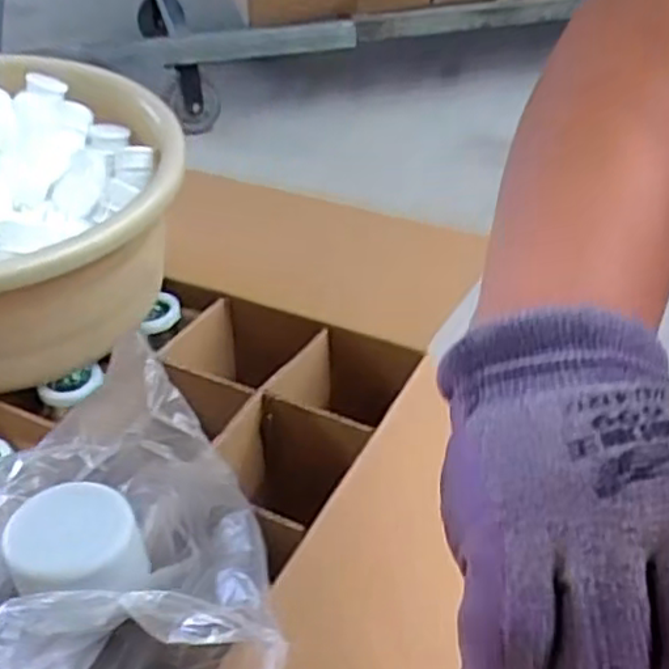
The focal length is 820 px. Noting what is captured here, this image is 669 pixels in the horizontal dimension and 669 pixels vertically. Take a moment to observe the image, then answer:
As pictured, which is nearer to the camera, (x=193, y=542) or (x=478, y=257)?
(x=193, y=542)

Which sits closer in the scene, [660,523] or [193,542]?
[660,523]

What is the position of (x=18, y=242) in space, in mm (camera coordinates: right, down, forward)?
(-253, -71, 674)

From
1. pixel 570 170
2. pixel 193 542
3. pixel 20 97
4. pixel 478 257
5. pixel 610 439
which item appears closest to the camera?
pixel 610 439

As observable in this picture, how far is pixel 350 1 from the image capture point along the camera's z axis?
8.603 feet

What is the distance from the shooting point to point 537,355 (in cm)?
23.7

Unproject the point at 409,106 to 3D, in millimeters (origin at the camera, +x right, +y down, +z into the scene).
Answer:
(194, -579, 2186)

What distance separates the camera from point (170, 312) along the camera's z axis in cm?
83.9

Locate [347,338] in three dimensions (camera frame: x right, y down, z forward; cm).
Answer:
(1.3, 0.5, 77.3)

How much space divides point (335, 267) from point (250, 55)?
1.461 metres

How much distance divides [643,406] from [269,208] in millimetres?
807

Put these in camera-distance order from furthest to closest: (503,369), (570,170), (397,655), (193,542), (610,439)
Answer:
(397,655) → (193,542) → (570,170) → (503,369) → (610,439)

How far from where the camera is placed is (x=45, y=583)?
50.2 centimetres

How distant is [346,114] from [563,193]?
6.451ft

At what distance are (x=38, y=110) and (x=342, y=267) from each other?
36.9cm

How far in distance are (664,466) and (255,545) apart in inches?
14.64

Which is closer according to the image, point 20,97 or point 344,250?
point 20,97

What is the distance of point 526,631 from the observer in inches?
6.79

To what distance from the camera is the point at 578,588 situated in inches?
6.90

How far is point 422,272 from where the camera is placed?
0.994 meters

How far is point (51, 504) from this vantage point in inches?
21.70

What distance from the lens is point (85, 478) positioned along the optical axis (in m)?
0.592

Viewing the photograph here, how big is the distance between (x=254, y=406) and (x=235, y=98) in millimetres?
1886
